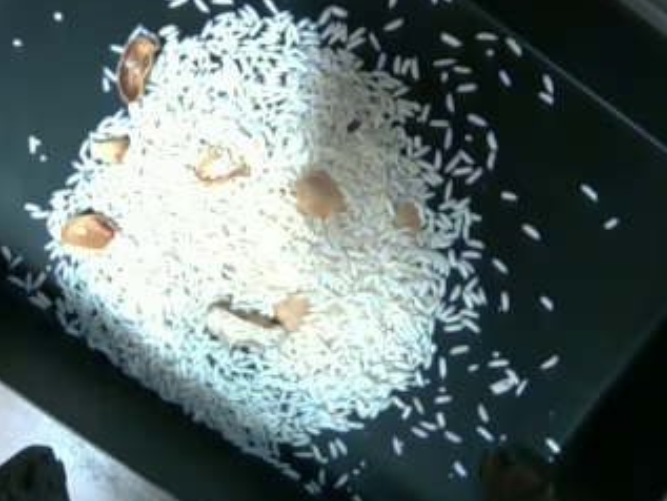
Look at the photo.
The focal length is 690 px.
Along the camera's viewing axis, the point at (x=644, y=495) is 21.8 centimeters out.
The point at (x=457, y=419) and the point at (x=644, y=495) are 6.0 centimeters apart.
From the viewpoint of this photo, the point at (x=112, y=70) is 22.0 centimeters away.
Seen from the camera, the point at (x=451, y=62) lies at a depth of 23.0 centimeters.
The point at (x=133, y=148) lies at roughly 22.3 centimeters from the camera.
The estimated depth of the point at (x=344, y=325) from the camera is 23.5 centimeters.
